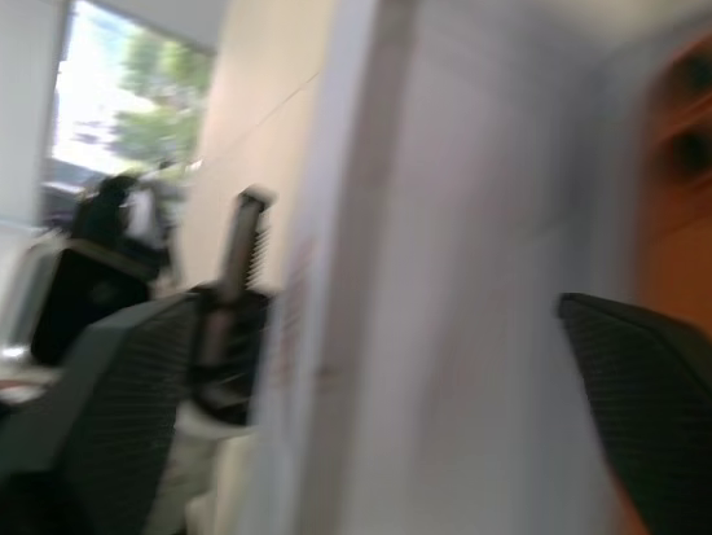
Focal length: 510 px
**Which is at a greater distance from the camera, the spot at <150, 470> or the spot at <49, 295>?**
the spot at <49, 295>

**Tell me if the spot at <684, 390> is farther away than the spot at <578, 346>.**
no

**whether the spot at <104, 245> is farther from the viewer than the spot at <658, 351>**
yes

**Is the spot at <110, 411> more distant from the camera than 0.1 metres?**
no

